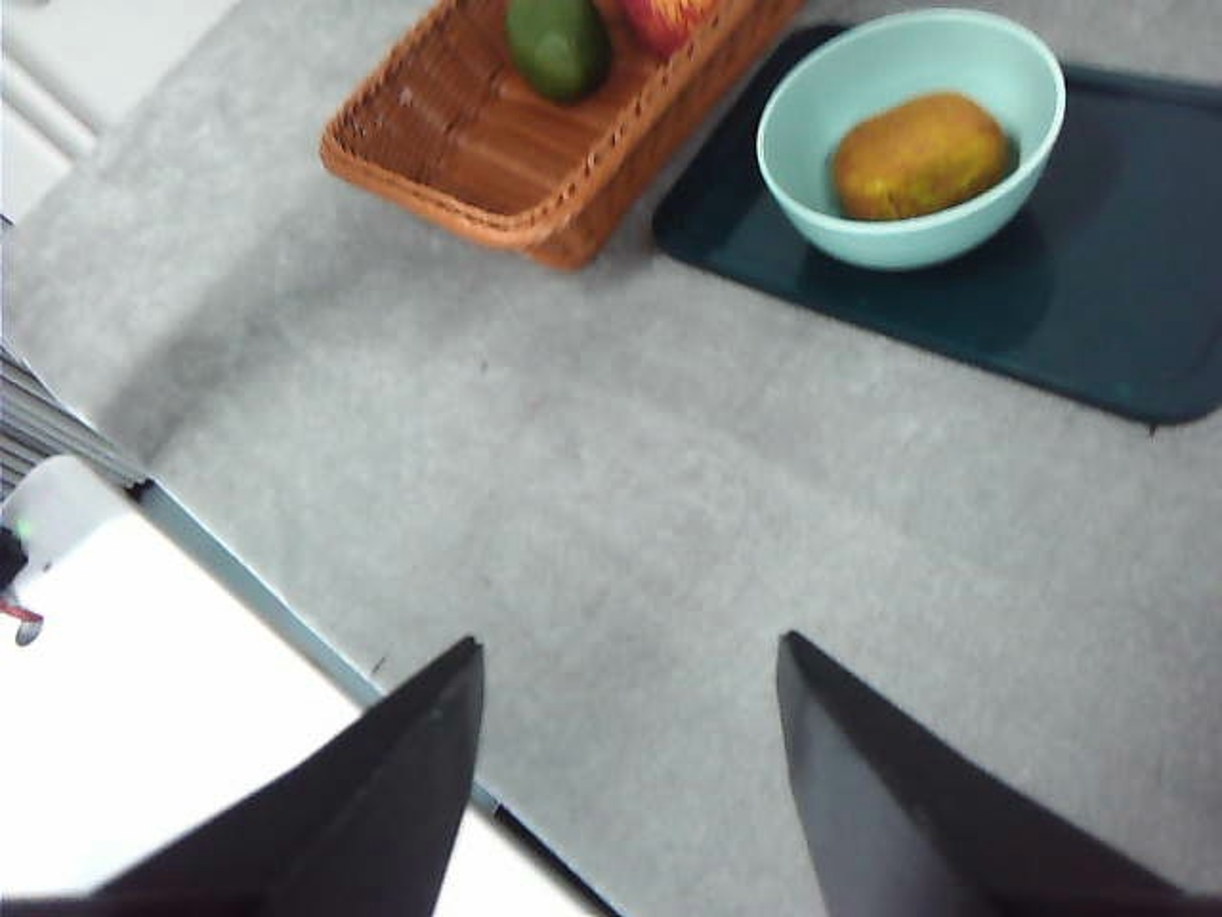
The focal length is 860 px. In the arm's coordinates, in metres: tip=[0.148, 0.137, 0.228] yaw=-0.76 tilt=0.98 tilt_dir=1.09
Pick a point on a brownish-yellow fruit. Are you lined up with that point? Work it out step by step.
Brownish-yellow fruit: at (917, 157)
Going straight down, the gripper lands at: (858, 857)
Gap right in the picture ≈ 0.065 m
Gap up in the picture ≈ 0.254 m
Picture right, in the arm's axes = (cos(yaw), sin(yaw)) = (cos(-0.76), sin(-0.76)) = (0.725, -0.689)
Picture up, in the arm's axes = (-sin(yaw), cos(yaw)) = (0.689, 0.725)
Move = gap right * picture right + gap up * picture up = 0.065 * (0.725, -0.689) + 0.254 * (0.689, 0.725) = (0.222, 0.139) m
Target = tip + move = (0.148, 0.137) + (0.222, 0.139) = (0.370, 0.276) m
Distance to move = sqrt(0.222^2 + 0.139^2) = 0.262 m
Lined up (within 0.02 m)? 0.262 >= 0.02, so no
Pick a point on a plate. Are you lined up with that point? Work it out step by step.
Plate: at (1127, 308)
Going straight down, the gripper lands at: (858, 857)
Gap right in the picture ≈ 0.130 m
Gap up in the picture ≈ 0.191 m
Picture right, in the arm's axes = (cos(yaw), sin(yaw)) = (cos(-0.76), sin(-0.76)) = (0.725, -0.689)
Picture up, in the arm's axes = (-sin(yaw), cos(yaw)) = (0.689, 0.725)
Move = gap right * picture right + gap up * picture up = 0.130 * (0.725, -0.689) + 0.191 * (0.689, 0.725) = (0.226, 0.049) m
Target = tip + move = (0.148, 0.137) + (0.226, 0.049) = (0.374, 0.186) m
Distance to move = sqrt(0.226^2 + 0.049^2) = 0.231 m
Lined up (within 0.02 m)? 0.231 >= 0.02, so no
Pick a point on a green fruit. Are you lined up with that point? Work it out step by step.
Green fruit: at (558, 42)
Going straight down, the gripper lands at: (858, 857)
Gap right in the picture ≈ -0.099 m
Gap up in the picture ≈ 0.400 m
Picture right, in the arm's axes = (cos(yaw), sin(yaw)) = (cos(-0.76), sin(-0.76)) = (0.725, -0.689)
Picture up, in the arm's axes = (-sin(yaw), cos(yaw)) = (0.689, 0.725)
Move = gap right * picture right + gap up * picture up = -0.099 * (0.725, -0.689) + 0.400 * (0.689, 0.725) = (0.204, 0.358) m
Target = tip + move = (0.148, 0.137) + (0.204, 0.358) = (0.352, 0.495) m
Distance to move = sqrt(0.204^2 + 0.358^2) = 0.412 m
Lined up (within 0.02 m)? 0.412 >= 0.02, so no
